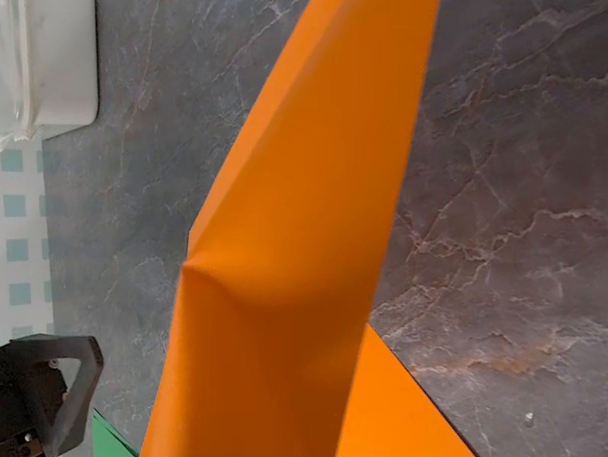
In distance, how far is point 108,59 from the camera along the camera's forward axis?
18.91 inches

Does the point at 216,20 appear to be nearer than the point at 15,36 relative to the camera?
Yes

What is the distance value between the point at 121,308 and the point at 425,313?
0.342m

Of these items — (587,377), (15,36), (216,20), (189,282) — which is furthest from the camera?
(15,36)

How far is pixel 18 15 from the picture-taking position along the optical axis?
44.0 cm

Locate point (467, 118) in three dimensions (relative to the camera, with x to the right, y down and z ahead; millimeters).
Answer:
(57, -36, 212)

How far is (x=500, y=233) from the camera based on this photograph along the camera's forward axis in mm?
202

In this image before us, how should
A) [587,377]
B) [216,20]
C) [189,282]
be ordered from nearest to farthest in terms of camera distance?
[189,282], [587,377], [216,20]

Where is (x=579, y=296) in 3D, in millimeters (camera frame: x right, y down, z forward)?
(84, 21, 183)

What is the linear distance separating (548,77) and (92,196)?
1.484ft

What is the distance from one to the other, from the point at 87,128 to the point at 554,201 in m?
0.470

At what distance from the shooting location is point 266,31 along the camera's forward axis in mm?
299

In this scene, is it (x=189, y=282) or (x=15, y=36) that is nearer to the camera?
(x=189, y=282)

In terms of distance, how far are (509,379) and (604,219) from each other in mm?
58

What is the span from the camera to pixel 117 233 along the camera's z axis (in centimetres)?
47.9

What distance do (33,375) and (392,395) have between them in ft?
0.631

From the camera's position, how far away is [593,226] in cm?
18.0

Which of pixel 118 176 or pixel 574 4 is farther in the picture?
pixel 118 176

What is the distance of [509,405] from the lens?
19.8 cm

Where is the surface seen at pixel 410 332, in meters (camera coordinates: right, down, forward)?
(0.043, 0.042, 0.229)

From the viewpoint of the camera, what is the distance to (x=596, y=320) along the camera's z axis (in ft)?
0.587

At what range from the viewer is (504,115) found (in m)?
0.202

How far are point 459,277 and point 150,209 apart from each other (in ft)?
0.922
